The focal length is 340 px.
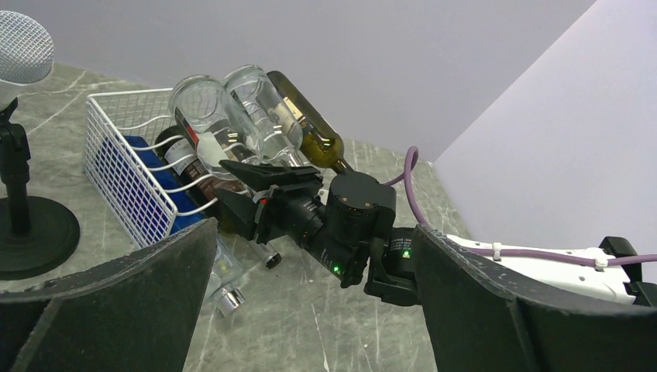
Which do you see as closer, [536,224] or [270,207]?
[270,207]

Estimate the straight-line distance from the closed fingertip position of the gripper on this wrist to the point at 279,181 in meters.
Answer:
0.26

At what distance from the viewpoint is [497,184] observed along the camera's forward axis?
0.99 meters

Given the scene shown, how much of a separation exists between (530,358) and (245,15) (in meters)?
0.73

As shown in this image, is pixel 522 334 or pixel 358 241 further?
pixel 358 241

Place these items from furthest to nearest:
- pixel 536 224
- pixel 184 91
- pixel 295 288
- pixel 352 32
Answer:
pixel 536 224 → pixel 352 32 → pixel 295 288 → pixel 184 91

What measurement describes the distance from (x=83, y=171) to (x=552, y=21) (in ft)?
3.59

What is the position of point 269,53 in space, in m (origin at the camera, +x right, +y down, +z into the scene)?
(-0.128, -0.294, 0.731)

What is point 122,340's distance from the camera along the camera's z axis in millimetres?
78

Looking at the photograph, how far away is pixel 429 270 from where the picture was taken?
125 millimetres

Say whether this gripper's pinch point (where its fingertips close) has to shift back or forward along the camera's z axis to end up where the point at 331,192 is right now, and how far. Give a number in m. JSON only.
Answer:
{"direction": "forward", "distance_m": 0.188}

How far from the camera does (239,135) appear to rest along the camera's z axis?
52.6cm

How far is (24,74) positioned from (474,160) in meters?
1.07

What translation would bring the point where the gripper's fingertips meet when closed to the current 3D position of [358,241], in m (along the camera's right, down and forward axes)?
(0.038, 0.038, 0.201)

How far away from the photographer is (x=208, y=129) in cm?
49.6

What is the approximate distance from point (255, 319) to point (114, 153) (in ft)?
1.00

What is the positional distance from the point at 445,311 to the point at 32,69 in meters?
0.31

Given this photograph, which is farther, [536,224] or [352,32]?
[536,224]

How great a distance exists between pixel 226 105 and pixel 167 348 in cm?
48.7

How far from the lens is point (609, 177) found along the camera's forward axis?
2.511ft

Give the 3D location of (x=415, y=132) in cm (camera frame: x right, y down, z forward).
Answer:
(27.7, -17.4, 105.2)

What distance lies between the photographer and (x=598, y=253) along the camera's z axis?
0.35m

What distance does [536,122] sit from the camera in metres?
0.92

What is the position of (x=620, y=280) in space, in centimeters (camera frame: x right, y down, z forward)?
(28.8, 9.1, 32.6)

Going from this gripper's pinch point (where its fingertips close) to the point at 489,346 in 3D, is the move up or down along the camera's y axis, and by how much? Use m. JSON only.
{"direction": "down", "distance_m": 0.022}

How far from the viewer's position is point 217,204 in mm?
525

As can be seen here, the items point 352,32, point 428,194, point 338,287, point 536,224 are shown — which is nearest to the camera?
point 338,287
